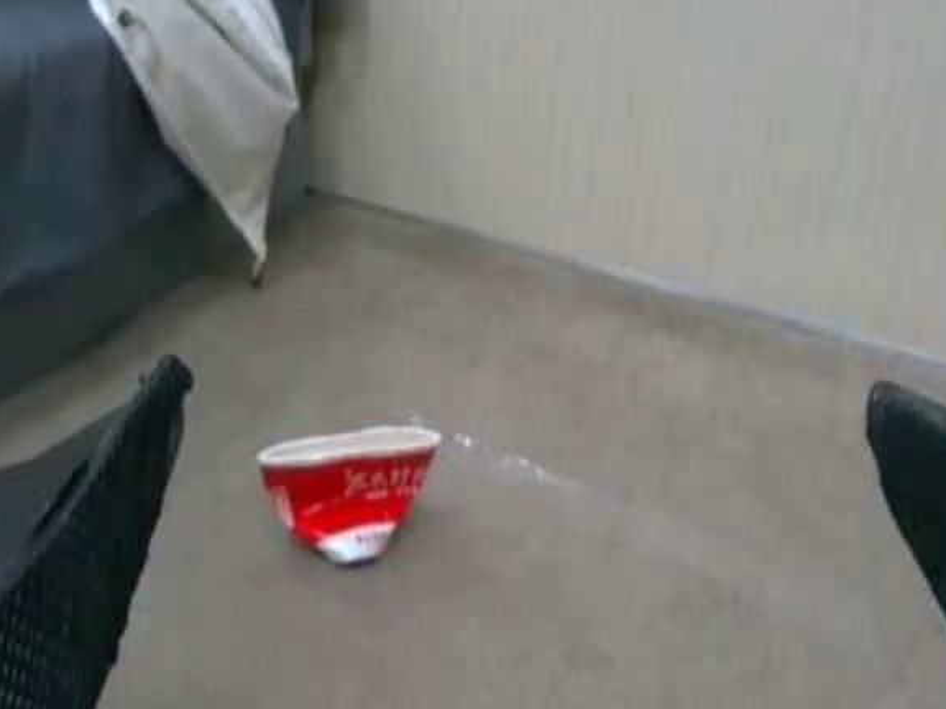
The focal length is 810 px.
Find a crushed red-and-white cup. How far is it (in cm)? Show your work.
Pixel: (344, 488)
Opposite edges: (277, 509), (421, 487)
Apparent size = sqrt((421 - 277)^2 + (509 - 487)^2) = 146 px
Physical size: about 13.2 cm
Distance from the camera = focal length * physical size / apparent size = 810 * 13.2 / 146 = 73.2 cm
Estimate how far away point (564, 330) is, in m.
1.07
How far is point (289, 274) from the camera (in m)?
1.14
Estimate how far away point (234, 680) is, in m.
0.63
